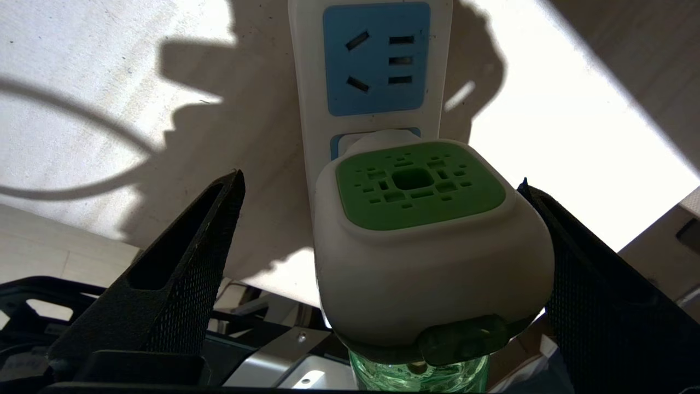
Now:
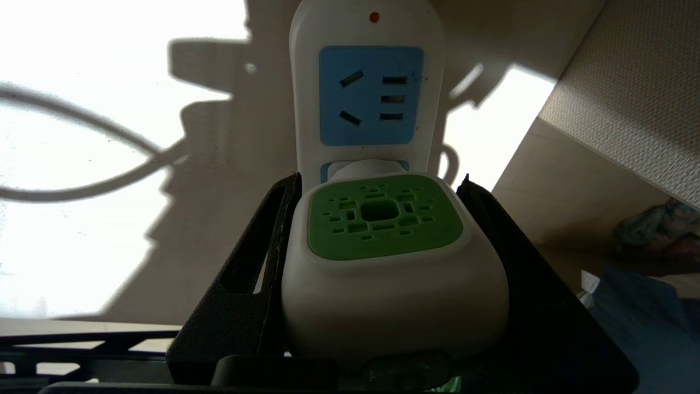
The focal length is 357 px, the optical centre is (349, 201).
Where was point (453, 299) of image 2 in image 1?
on the gripper
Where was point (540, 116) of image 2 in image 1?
[685, 203]
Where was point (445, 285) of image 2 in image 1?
on the gripper
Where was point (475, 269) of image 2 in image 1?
on the gripper
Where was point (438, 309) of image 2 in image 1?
on the gripper
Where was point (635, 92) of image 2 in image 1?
out of view
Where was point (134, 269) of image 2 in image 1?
hidden
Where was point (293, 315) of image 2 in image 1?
on the gripper
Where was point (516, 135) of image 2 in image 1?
[661, 212]
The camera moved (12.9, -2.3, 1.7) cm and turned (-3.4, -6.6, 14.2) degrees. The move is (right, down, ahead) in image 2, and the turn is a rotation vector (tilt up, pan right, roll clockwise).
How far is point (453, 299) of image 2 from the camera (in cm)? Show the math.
In image 1: it moves with the camera, so can't triangulate
Estimated depth: about 6.8 cm
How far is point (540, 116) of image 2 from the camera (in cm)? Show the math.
In image 1: (685, 203)
Lens distortion: small
Without the rotation = (685, 203) rotated by (3.4, 6.6, -14.2) degrees = (761, 81)
Parallax in x = 761 - 540 = 221 px
Pixels from centre = 761 - 349 = 412 px
Depth = (focal length * move right - pixels from centre * move ahead) / parallax = (357 * 12.9 - 412 * 1.7) / 221 = (4605.3 - 700.4) / 221 = 3904.9 / 221 = 17.7 cm
